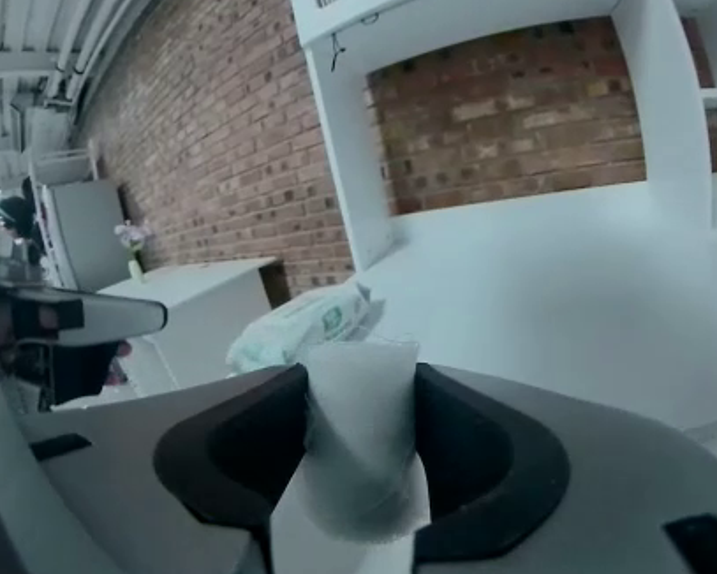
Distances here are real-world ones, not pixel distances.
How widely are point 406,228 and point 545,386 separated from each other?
0.593m

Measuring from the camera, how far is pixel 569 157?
0.522 meters

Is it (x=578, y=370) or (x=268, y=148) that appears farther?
(x=268, y=148)

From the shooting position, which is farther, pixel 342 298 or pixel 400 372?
pixel 342 298

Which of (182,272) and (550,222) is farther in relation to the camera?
(182,272)

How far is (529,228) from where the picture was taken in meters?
0.573

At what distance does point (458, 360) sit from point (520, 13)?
0.694 metres

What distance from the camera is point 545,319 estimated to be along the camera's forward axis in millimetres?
269

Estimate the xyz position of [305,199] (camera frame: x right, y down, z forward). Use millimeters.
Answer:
(-196, -313, 923)

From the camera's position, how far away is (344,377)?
0.319 feet

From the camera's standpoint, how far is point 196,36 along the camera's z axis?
80.1cm

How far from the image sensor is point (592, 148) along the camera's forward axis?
48.5 centimetres

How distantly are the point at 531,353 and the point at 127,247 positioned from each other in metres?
1.564

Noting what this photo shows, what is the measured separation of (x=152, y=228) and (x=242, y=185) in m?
1.046

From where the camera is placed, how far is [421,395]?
94 millimetres

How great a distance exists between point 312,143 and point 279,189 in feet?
0.765

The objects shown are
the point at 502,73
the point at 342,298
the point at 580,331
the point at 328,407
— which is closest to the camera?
the point at 328,407

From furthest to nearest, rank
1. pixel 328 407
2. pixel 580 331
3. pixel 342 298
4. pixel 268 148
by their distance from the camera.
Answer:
1. pixel 268 148
2. pixel 342 298
3. pixel 580 331
4. pixel 328 407

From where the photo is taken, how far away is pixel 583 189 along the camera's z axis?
0.485 m

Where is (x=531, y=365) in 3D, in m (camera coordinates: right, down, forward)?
(0.154, 0.077, 0.217)

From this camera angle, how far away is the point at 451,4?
30.7 centimetres

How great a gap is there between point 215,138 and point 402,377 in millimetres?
1298

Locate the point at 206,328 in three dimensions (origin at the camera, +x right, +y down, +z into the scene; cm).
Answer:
(-49.1, 14.8, 82.2)
